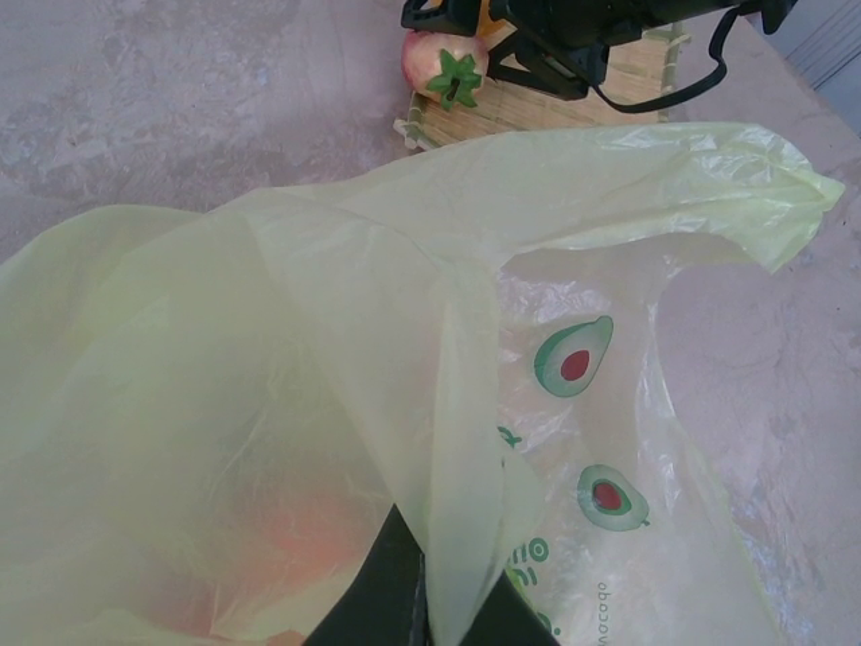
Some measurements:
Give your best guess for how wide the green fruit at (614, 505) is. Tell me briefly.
A gripper closing on the green fruit at (614, 505) needs an opening of about 1.8 inches.
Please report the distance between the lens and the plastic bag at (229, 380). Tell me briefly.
The depth of the plastic bag at (229, 380) is 10.4 inches.
